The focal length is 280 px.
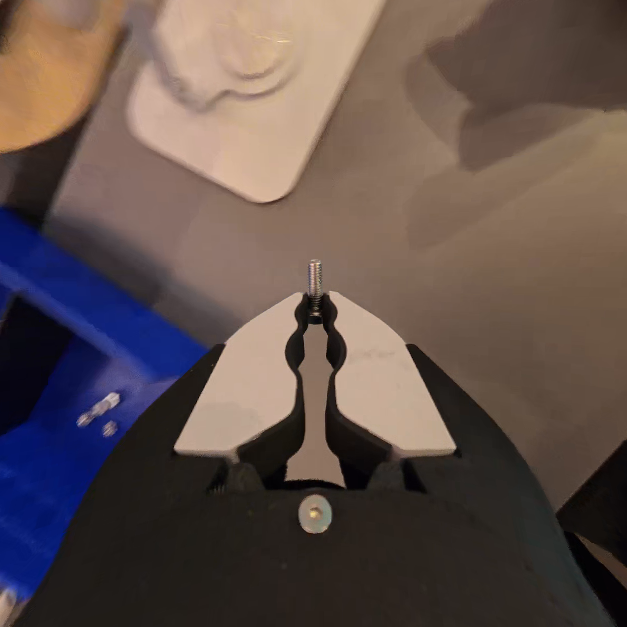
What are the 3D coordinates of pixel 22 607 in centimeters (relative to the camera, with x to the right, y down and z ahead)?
(-46.1, 46.9, 43.9)

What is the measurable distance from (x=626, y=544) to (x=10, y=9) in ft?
2.142

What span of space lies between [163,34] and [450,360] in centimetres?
38.3

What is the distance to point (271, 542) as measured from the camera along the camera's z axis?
4.5 centimetres

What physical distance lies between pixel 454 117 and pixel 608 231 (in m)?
0.157

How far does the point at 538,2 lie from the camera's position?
21.7 cm

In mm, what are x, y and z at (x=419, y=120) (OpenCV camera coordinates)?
(89, -161, 236)

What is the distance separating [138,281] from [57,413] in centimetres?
17.7

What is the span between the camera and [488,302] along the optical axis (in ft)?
0.798

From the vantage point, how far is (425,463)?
0.196ft

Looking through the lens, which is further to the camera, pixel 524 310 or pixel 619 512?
pixel 619 512

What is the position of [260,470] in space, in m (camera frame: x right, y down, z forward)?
(-0.013, 0.040, 0.069)

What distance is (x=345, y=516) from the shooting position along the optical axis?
0.048 m

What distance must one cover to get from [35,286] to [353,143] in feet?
0.851

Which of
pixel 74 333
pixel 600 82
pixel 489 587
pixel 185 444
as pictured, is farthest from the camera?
pixel 74 333

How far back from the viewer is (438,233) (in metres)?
0.243

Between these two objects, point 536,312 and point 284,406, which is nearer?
point 284,406

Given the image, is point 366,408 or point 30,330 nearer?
point 366,408

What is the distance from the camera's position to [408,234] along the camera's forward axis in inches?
9.70

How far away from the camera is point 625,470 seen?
29.7 centimetres

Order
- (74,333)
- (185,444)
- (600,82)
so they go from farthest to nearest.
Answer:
1. (74,333)
2. (600,82)
3. (185,444)

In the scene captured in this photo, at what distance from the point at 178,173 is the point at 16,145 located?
6.89 inches

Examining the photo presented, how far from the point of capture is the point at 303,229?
0.257 m
